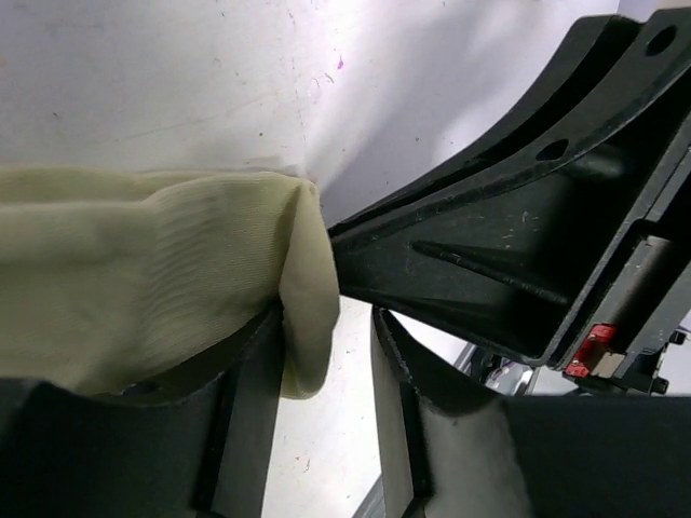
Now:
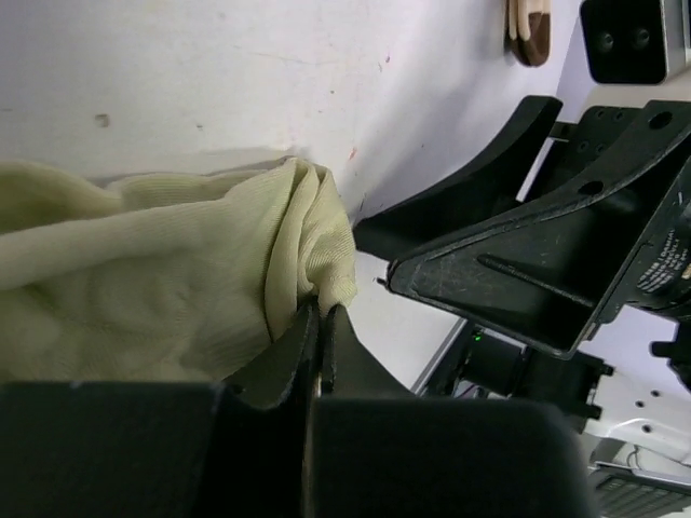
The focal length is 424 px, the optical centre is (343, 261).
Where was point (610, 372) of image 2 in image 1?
[681, 340]
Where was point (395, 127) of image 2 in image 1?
[370, 135]
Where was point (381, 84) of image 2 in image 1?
[337, 96]
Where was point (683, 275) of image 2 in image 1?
out of view
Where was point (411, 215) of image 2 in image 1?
moved
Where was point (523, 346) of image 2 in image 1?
hidden
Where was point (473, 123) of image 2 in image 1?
[491, 86]
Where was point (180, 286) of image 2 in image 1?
moved
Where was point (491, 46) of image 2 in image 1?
out of view
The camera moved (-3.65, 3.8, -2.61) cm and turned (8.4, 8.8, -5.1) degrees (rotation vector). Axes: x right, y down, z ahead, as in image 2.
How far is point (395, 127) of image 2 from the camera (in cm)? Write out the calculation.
In image 1: (370, 135)
Lens distortion: small
With the camera's turn undone = (370, 135) rotated by (-8.4, -8.8, 5.1) degrees = (313, 200)
Shift in x = 313 − 395 = -82 px
Pixels from centre = 313 − 343 = -30 px
Depth = (focal length × move right − pixels from centre × move ahead) / shift = (424 × (-3.65) − (-30) × (-2.61)) / (-82) = (-1547.6 − 78.3) / (-82) = -1625.9 / (-82) = 19.8 cm
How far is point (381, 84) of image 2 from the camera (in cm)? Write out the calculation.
In image 1: (337, 96)
Lens distortion: small
With the camera's turn undone = (337, 96) rotated by (-8.4, -8.8, 5.1) degrees = (285, 160)
Shift in x = 285 − 381 = -96 px
Pixels from centre = 285 − 343 = -58 px
Depth = (focal length × move right − pixels from centre × move ahead) / shift = (424 × (-3.65) − (-58) × (-2.61)) / (-96) = (-1547.6 − 151.38) / (-96) = -1698.98 / (-96) = 17.7 cm
